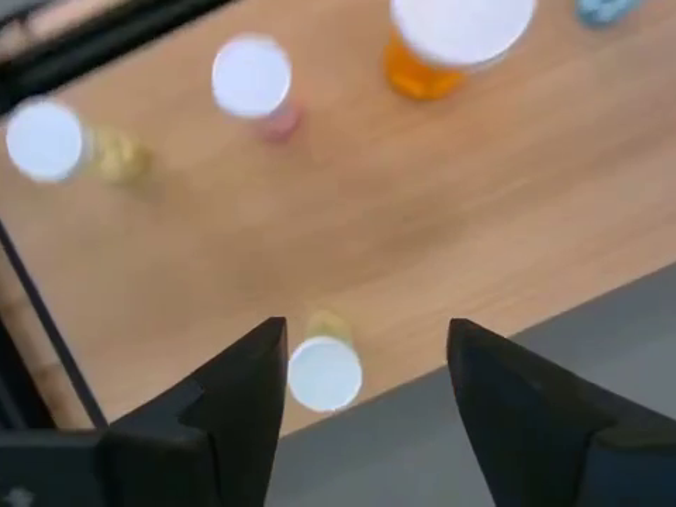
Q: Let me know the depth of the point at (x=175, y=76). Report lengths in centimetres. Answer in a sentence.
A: The camera is separated from the point at (x=175, y=76) by 20.9 cm.
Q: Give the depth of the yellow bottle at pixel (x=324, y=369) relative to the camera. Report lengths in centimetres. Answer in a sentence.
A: The yellow bottle at pixel (x=324, y=369) is at a depth of 16.1 cm.
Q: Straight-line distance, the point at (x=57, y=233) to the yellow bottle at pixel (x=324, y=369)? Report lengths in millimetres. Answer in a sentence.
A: From the point at (x=57, y=233) to the yellow bottle at pixel (x=324, y=369) it is 152 mm.
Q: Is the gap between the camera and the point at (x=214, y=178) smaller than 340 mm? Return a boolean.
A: True
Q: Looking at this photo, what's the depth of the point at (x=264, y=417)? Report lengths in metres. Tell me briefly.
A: The depth of the point at (x=264, y=417) is 0.081 m.
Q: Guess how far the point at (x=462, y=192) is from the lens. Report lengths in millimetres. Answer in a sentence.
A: Along the camera's viewing axis, the point at (x=462, y=192) is 216 mm out.
